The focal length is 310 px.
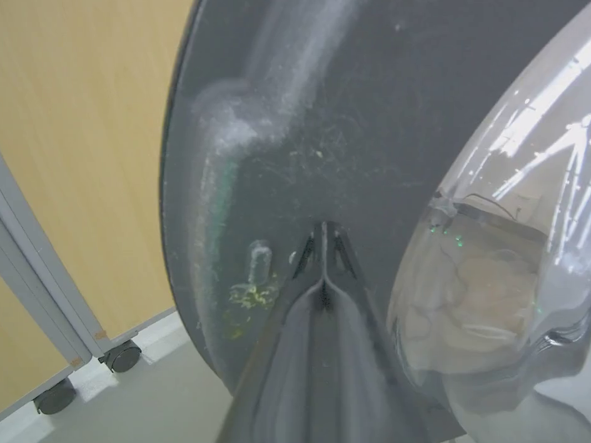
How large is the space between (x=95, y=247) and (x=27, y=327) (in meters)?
0.164

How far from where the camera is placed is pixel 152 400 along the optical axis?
0.629m

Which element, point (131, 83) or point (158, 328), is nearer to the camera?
point (131, 83)

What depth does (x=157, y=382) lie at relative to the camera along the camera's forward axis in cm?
66.5

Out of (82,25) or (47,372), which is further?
(47,372)

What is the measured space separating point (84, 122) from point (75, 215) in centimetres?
14.9

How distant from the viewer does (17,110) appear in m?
0.411

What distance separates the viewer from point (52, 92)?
0.428 m

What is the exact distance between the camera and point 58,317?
0.563 m

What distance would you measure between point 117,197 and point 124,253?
0.115 m

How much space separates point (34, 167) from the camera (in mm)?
450

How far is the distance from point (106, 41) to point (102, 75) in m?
0.047

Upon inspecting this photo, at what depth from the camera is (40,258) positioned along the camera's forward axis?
0.500m

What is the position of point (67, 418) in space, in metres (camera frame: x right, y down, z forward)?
(-0.436, 0.379, 0.616)

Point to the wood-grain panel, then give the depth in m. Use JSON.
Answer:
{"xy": [57, 121], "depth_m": 0.446}

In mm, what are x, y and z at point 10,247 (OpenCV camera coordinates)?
(-406, 36, 464)

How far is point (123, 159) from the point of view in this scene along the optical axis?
52.7 cm

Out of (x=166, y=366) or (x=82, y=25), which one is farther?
(x=166, y=366)
